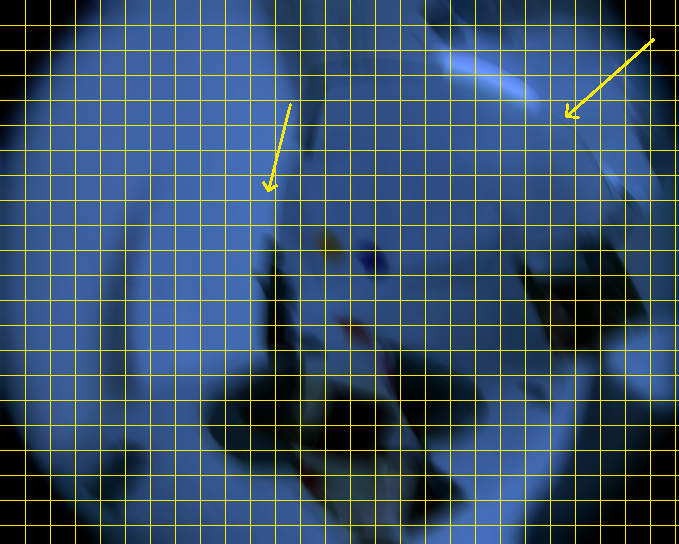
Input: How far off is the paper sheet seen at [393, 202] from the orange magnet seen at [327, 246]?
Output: 101 millimeters
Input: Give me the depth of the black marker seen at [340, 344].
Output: 179 millimeters
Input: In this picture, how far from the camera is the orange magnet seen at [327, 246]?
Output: 197 millimeters
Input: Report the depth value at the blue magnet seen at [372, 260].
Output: 186 millimeters
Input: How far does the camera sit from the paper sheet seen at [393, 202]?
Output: 192 millimeters
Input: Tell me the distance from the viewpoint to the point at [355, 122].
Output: 238 millimeters
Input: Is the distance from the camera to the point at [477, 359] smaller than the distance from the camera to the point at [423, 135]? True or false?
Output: true
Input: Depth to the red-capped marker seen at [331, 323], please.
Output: 188 millimeters
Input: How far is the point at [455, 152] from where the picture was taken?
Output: 166 millimeters
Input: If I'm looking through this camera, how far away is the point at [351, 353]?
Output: 177 millimeters
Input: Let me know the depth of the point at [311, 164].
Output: 213 millimeters
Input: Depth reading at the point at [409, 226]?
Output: 186 millimeters
